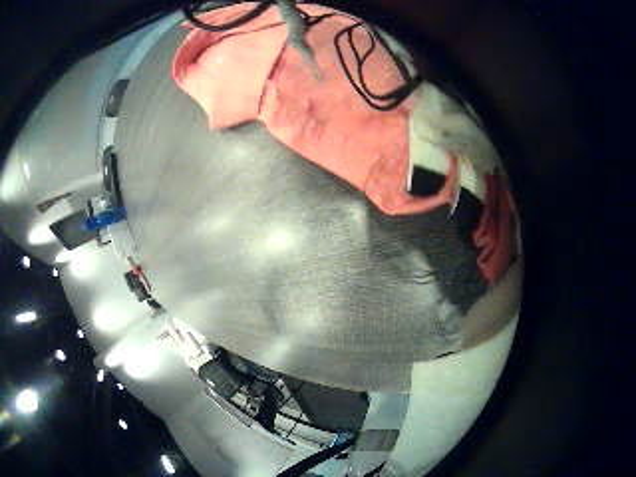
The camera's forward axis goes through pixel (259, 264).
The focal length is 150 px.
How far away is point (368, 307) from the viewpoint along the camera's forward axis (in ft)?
0.34

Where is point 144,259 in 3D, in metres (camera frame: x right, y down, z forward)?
(-0.535, -0.024, 0.588)

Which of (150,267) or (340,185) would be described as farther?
(150,267)

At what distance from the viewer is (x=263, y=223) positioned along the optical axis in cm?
13.4

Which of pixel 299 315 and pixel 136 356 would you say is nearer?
pixel 299 315

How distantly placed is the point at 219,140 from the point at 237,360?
1.58 meters

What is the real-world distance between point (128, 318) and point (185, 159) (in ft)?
17.79

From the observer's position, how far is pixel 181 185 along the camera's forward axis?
187 mm

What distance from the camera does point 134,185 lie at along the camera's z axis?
34.4 centimetres

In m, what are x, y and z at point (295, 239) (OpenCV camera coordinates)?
(0.031, -0.021, 0.122)

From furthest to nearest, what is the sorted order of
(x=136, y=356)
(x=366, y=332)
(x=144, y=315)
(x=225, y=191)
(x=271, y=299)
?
(x=144, y=315)
(x=136, y=356)
(x=271, y=299)
(x=225, y=191)
(x=366, y=332)

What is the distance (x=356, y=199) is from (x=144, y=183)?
434mm

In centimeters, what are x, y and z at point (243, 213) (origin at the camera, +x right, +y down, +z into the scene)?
(-1.5, -5.1, 14.3)

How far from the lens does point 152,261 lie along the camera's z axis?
0.48m

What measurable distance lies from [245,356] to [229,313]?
0.14 meters

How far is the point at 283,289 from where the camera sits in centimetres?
15.3

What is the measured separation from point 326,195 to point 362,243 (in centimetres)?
4.2

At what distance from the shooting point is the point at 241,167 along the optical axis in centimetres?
12.2

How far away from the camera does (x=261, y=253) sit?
0.15 m

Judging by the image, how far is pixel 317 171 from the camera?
0.09m

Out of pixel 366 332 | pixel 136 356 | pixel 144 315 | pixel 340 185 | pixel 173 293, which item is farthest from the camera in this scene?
pixel 144 315

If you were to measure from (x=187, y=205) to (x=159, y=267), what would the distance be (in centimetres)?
33.1

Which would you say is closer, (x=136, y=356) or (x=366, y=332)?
(x=366, y=332)
